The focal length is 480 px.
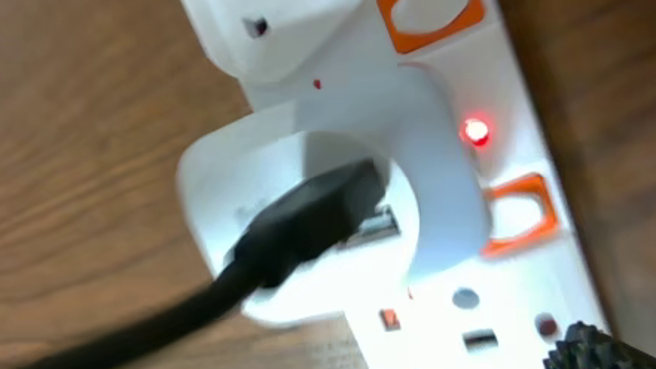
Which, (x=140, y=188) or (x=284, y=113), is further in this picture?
(x=140, y=188)

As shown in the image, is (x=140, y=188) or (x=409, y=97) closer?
(x=409, y=97)

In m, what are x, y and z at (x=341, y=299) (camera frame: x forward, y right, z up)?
(0.104, 0.003, -0.025)

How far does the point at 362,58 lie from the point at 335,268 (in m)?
0.051

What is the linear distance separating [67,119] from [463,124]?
0.154 meters

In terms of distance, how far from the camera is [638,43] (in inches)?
4.77

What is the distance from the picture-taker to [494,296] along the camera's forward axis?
0.125 meters

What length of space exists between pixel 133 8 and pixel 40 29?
0.045m

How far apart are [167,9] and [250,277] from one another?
12.8 cm

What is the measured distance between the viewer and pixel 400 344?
13.8 cm

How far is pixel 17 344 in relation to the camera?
0.814 feet

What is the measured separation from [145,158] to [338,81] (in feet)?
0.311

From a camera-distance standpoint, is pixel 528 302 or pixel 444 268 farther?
pixel 528 302

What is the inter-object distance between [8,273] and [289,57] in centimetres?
20.3

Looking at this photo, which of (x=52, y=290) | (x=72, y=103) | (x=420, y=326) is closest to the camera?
(x=420, y=326)

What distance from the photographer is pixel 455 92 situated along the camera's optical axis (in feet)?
0.378

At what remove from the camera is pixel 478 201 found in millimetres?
92

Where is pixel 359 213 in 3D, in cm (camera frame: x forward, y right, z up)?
(7.6, 0.5, -0.5)

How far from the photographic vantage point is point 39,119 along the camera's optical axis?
19.2cm

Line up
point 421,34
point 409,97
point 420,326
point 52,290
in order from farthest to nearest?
1. point 52,290
2. point 420,326
3. point 421,34
4. point 409,97

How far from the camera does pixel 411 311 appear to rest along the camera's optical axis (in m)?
0.134

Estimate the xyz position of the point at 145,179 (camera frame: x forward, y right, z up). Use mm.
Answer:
(184, -71, 2)

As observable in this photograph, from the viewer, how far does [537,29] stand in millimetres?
127
